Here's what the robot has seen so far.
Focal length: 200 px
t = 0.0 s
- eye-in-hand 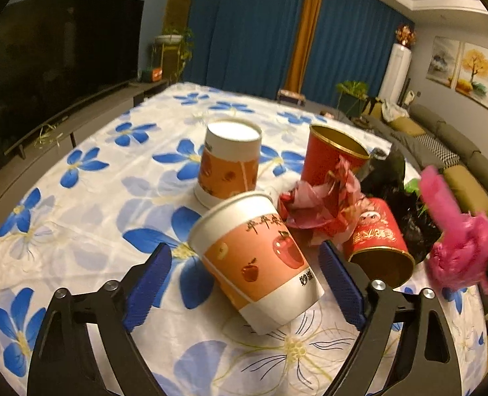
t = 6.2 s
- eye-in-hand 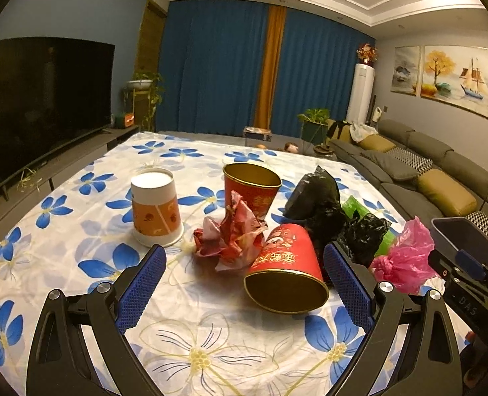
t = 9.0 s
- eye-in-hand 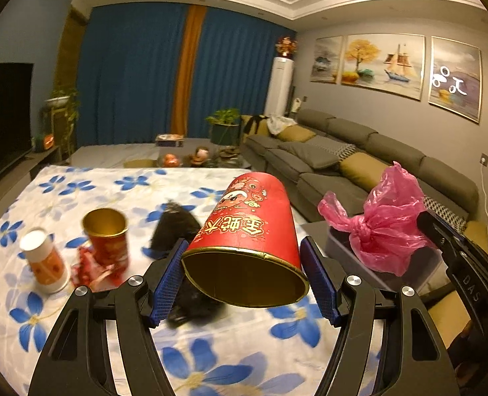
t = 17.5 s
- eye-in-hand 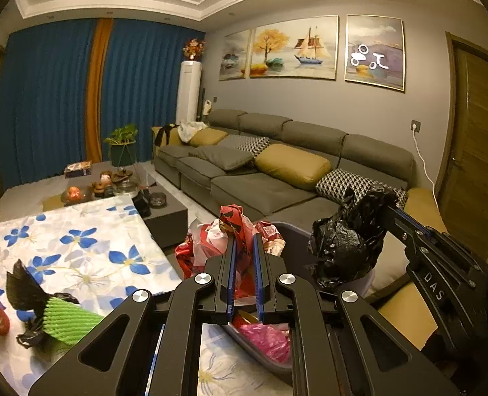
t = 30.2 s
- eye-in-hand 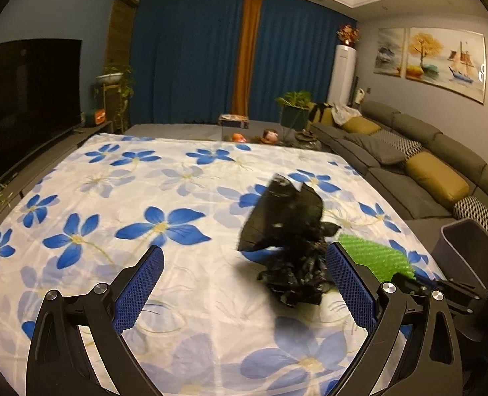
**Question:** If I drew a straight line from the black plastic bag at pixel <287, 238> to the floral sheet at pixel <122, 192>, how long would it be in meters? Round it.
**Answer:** 0.27

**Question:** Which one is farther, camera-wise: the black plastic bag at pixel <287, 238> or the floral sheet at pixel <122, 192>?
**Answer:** floral sheet

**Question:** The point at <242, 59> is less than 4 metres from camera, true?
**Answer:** yes

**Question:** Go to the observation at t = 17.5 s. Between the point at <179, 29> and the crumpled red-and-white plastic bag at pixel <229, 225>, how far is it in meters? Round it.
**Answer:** 3.90

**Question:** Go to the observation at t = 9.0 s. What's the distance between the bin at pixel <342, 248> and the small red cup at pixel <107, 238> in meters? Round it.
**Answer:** 0.37

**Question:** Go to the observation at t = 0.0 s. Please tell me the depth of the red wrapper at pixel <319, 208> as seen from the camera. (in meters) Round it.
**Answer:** 0.17

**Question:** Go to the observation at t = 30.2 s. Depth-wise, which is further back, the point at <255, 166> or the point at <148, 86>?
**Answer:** point at <148, 86>

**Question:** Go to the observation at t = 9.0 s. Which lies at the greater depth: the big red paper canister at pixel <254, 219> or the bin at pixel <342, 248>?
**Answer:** bin

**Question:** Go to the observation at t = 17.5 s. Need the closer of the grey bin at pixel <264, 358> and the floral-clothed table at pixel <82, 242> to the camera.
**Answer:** grey bin

